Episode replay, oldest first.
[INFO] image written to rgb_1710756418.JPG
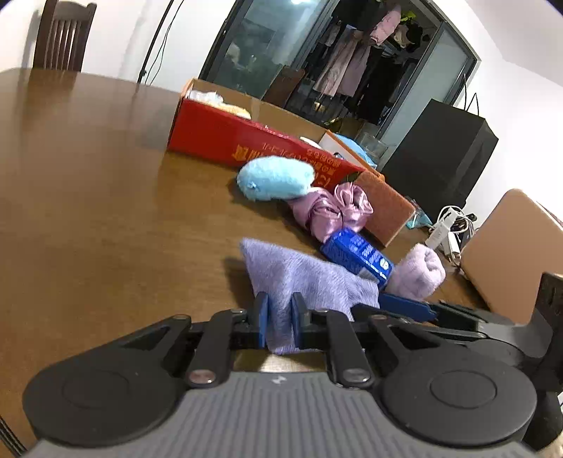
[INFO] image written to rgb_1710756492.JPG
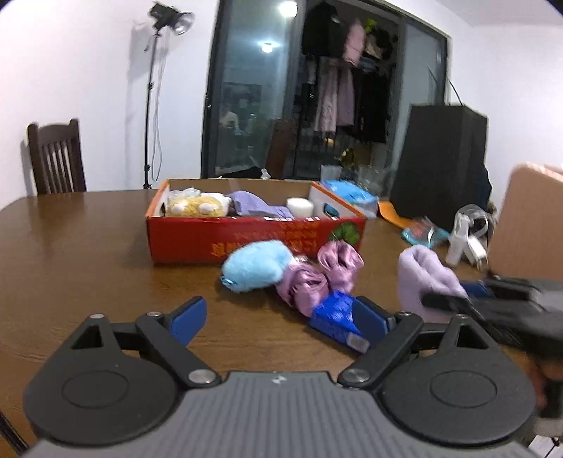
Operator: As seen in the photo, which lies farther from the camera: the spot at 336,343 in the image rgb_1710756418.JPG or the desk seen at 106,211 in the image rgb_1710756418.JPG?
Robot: The desk seen at 106,211 in the image rgb_1710756418.JPG, it's more distant.
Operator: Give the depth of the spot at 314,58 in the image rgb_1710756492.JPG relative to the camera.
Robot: Depth: 264.8 cm.
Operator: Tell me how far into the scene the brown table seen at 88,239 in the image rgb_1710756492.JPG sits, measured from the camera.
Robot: Depth: 36.8 cm.
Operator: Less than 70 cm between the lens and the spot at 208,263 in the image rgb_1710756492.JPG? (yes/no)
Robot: Yes
